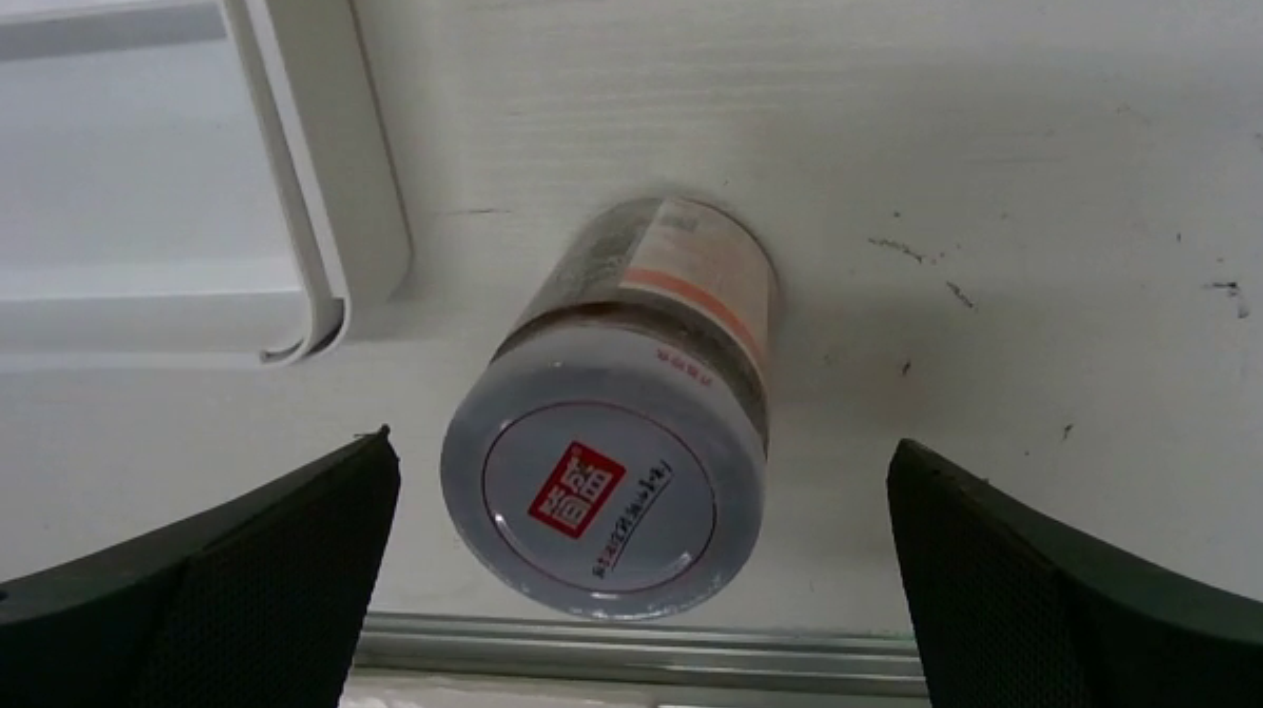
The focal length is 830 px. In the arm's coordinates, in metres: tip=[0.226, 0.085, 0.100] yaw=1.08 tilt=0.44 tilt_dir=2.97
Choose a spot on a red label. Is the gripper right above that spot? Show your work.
Red label: pixel (583, 479)
Where the gripper would land: (640, 456)
Offset right in the picture ~ -0.010 m
Offset up in the picture ~ -0.004 m
Picture right, in the arm's axes = (cos(yaw), sin(yaw)) = (cos(1.08), sin(1.08)) = (0.471, 0.882)
Picture up, in the arm's axes = (-sin(yaw), cos(yaw)) = (-0.882, 0.471)
Move = offset right * picture right + offset up * picture up = -0.010 * (0.471, 0.882) + (-0.004) * (-0.882, 0.471) = (-0.001, -0.011) m
Target = tip + move = (0.226, 0.085) + (-0.001, -0.011) = (0.225, 0.074) m
Length of the move = sqrt((-0.001)**2 + (-0.011)**2) = 0.011 m
Lined up (within 0.02 m)? 0.011 < 0.02, so yes
